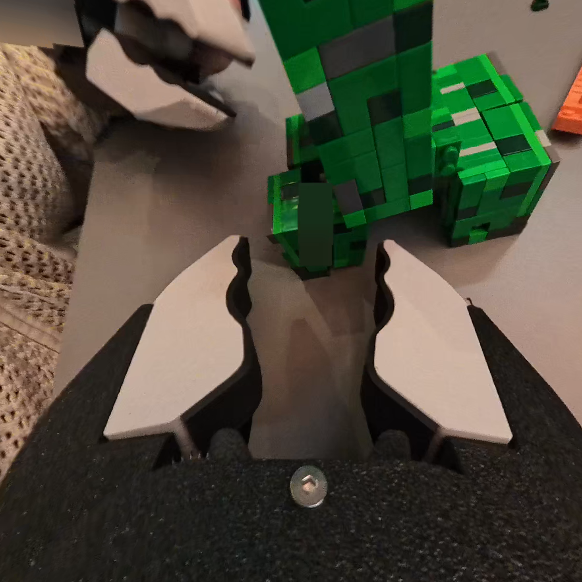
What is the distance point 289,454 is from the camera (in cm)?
14.5

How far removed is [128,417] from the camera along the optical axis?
6.7 centimetres

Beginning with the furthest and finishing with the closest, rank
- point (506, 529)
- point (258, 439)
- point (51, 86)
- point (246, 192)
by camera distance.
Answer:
point (51, 86) → point (246, 192) → point (258, 439) → point (506, 529)

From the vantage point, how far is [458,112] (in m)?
0.120

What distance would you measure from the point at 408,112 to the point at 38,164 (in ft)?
0.994

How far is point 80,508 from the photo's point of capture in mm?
56

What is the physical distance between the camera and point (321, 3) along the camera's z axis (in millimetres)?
57

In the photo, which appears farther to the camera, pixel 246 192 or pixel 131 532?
pixel 246 192

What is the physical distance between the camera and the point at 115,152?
0.912ft

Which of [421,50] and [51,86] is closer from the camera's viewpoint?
[421,50]

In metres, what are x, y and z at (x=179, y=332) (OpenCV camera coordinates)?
(-0.028, 0.010, 0.085)

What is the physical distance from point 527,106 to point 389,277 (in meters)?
0.090

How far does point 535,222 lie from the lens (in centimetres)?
14.1

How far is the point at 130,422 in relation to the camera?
6.6 cm

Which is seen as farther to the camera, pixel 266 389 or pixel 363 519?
pixel 266 389

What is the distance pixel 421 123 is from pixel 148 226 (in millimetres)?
200

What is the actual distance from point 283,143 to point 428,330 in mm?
180

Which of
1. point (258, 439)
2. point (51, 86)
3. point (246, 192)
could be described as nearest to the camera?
point (258, 439)

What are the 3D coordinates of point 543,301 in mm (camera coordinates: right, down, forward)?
(108, 4, 130)

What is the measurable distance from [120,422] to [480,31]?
28.5 centimetres

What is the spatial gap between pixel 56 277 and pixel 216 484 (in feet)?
0.924

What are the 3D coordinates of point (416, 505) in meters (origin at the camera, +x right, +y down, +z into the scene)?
(0.019, 0.031, 0.049)

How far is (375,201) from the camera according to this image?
108 millimetres
